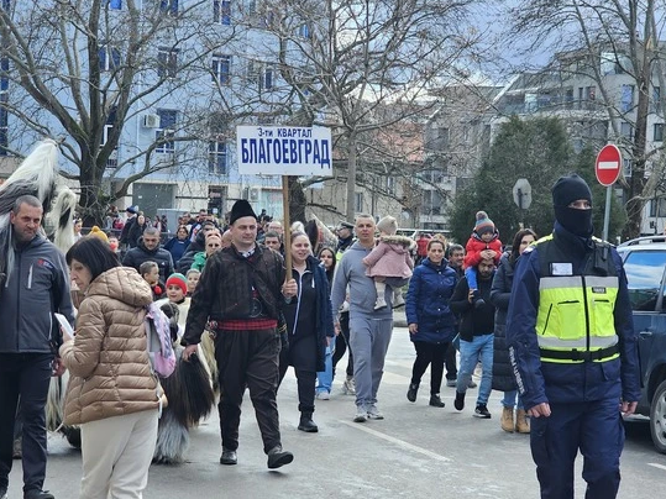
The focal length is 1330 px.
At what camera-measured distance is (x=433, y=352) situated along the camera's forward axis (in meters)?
14.3

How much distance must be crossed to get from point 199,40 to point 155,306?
1121 inches

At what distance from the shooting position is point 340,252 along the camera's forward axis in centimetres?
1896

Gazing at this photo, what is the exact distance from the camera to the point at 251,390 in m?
9.97

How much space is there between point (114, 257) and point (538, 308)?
6.98 ft

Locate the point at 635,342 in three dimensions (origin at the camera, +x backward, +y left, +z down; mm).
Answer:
(-6693, -1523, 469)

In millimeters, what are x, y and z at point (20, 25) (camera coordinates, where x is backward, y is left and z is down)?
(-34448, 8043, -5765)

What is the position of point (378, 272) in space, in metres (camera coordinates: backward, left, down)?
(-13.53, -0.46, 0.23)

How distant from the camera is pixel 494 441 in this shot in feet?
38.9

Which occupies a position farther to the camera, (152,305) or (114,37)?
(114,37)

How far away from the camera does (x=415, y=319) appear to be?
554 inches

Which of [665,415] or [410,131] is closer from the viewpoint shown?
[665,415]

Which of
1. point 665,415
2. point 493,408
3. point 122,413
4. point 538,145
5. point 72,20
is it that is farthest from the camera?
point 538,145

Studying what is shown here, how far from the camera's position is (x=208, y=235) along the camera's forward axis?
45.0 ft

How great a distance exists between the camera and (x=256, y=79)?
30575 mm

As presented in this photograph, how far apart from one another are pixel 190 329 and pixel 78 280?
3.31m

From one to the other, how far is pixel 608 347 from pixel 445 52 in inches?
849

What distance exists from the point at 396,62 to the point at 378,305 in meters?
14.1

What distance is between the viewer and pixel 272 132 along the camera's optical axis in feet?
41.0

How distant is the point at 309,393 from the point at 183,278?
157cm

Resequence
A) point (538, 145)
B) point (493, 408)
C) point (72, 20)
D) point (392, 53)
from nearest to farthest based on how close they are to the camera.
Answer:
point (493, 408) < point (392, 53) < point (72, 20) < point (538, 145)

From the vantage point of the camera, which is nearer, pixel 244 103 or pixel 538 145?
pixel 244 103

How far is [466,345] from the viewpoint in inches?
544
